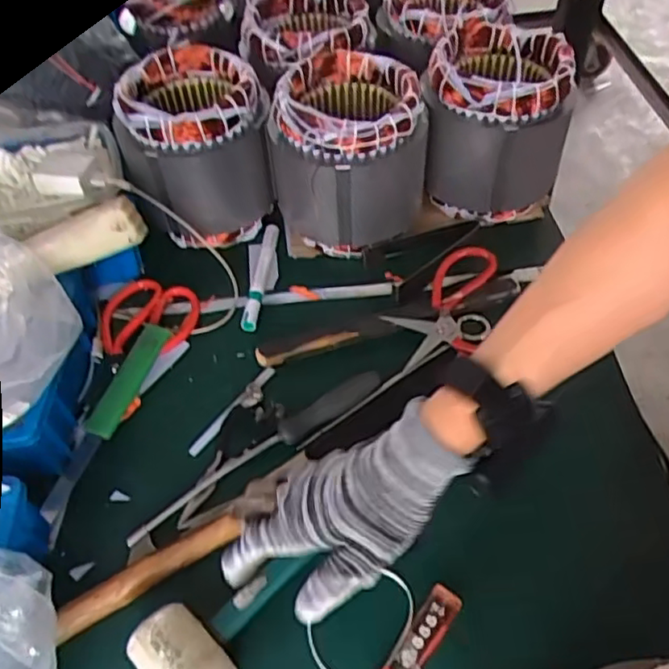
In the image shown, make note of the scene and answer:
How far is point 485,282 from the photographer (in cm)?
62.8

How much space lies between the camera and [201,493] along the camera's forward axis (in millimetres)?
517

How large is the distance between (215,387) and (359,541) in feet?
0.903

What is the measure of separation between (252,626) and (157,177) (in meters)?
0.407

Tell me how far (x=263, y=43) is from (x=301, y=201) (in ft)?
0.523

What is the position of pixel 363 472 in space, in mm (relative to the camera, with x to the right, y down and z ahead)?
(17, 80, 367)

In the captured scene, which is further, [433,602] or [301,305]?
[301,305]

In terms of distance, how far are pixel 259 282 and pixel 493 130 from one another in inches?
10.70

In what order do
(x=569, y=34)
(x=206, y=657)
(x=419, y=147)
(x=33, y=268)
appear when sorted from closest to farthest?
(x=206, y=657), (x=33, y=268), (x=419, y=147), (x=569, y=34)

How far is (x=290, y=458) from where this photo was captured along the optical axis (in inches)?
21.06

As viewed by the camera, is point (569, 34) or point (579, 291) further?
point (569, 34)

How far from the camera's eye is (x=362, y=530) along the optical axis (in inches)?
14.19

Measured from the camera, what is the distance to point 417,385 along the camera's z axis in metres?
0.577

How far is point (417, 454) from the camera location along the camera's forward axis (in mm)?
349

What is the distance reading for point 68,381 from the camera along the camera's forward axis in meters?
0.574

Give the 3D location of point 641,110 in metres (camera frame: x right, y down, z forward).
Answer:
(1.051, -0.767, 2.179)

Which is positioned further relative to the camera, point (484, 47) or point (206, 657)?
point (484, 47)

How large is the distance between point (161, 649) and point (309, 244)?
1.321 feet

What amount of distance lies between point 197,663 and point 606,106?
7.348 feet

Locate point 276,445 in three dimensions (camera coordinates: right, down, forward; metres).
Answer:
(-0.049, 0.094, 0.539)

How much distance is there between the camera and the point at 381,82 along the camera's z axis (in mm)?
625

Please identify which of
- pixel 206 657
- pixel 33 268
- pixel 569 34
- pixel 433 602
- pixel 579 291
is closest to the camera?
pixel 579 291

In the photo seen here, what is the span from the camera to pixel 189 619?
433mm
